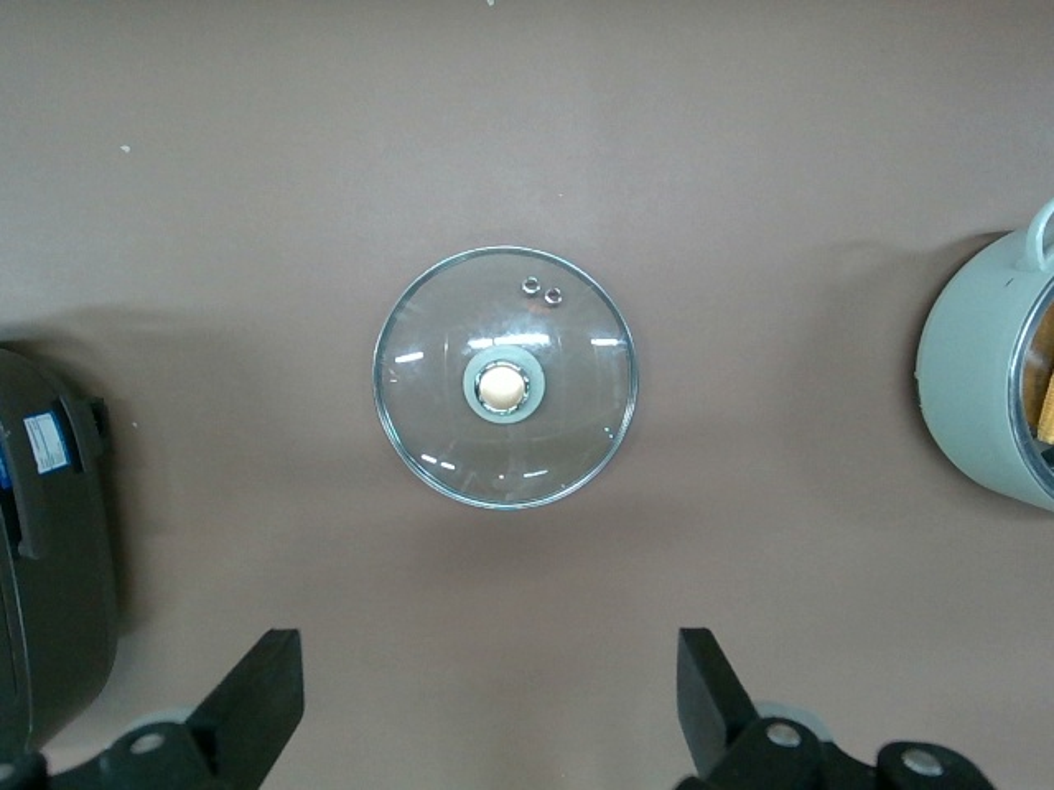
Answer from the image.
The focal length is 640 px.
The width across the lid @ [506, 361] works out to 237 mm.
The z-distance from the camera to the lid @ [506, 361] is 557 mm.
